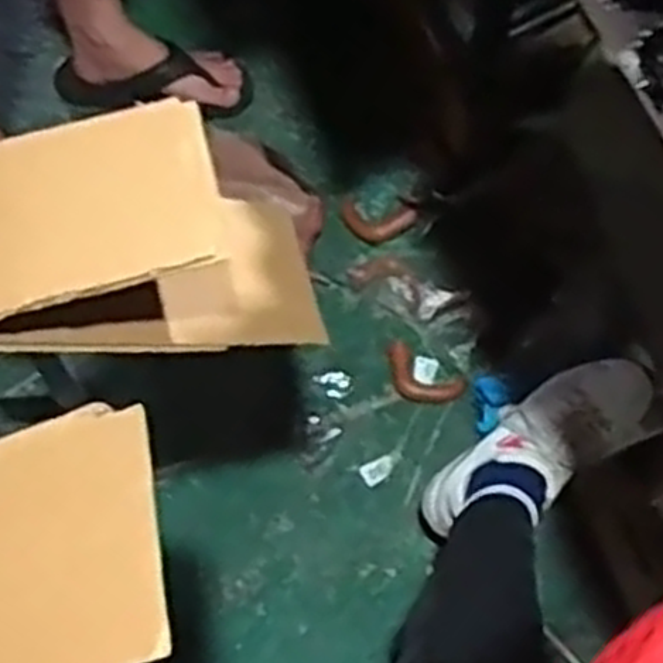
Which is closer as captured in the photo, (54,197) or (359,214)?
(54,197)

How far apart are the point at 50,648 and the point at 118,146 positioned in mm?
363

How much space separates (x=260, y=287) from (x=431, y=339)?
48.1cm

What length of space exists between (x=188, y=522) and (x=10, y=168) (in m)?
0.508

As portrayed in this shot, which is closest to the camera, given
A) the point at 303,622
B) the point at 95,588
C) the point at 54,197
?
the point at 95,588

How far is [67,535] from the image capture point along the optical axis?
59.9 centimetres

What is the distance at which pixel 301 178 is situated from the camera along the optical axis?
1423 millimetres

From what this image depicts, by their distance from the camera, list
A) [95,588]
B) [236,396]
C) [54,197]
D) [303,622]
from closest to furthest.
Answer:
[95,588], [54,197], [303,622], [236,396]

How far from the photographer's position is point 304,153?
1.427m

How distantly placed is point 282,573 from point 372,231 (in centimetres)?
46.3

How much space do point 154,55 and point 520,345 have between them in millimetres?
610

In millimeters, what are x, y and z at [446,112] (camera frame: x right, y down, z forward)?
(144, -273, 1309)

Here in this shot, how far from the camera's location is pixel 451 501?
1039 millimetres

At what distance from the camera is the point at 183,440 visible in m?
1.277

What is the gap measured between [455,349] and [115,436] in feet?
2.337

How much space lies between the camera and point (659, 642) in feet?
0.713

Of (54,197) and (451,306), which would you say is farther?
(451,306)

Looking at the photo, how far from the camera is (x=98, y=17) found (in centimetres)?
137.6

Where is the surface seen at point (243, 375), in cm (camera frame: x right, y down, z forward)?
(-10.4, 5.4, 127.3)

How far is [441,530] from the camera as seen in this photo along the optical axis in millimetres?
1027

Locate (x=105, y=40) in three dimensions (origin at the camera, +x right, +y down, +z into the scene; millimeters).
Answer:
(-289, -375, 1398)

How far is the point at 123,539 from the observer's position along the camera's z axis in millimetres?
585
